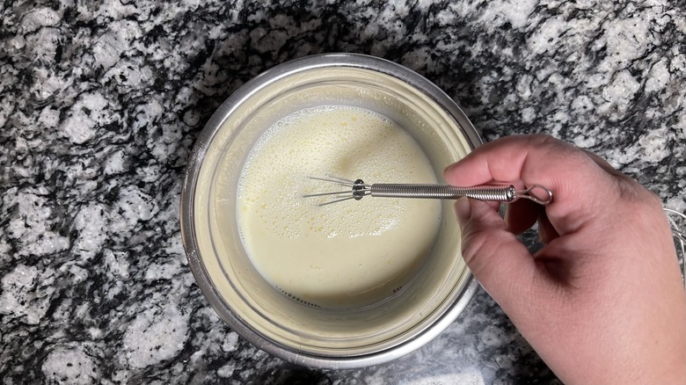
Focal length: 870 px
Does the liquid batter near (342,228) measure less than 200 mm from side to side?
Yes
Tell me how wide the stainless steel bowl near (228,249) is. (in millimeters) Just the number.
169
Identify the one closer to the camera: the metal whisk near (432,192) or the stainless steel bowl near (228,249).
metal whisk
